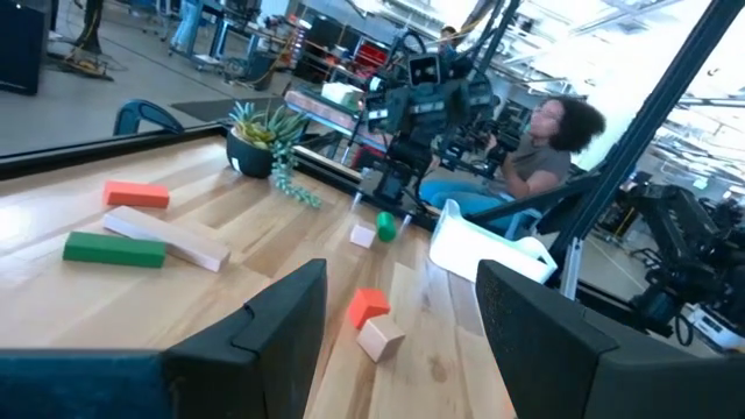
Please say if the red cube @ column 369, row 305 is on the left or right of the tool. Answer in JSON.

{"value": "left"}

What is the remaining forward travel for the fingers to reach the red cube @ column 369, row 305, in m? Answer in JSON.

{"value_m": 0.235}

